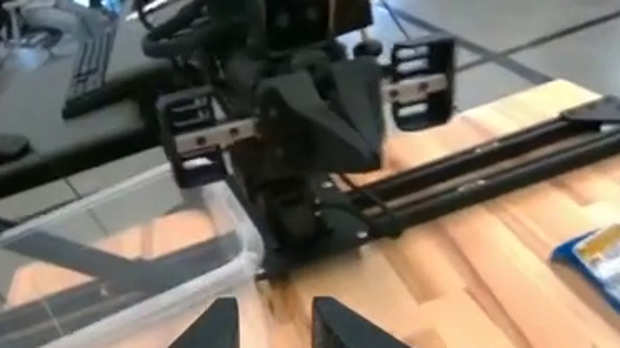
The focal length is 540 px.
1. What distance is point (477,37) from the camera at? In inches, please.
127.4 inches
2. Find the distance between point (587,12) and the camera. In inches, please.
124.2 inches
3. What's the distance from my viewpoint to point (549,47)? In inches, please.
115.1 inches
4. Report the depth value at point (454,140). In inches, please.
27.1 inches
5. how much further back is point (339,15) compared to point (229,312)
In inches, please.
9.4 inches
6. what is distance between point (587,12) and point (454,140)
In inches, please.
113.5 inches
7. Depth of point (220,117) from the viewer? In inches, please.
12.8 inches
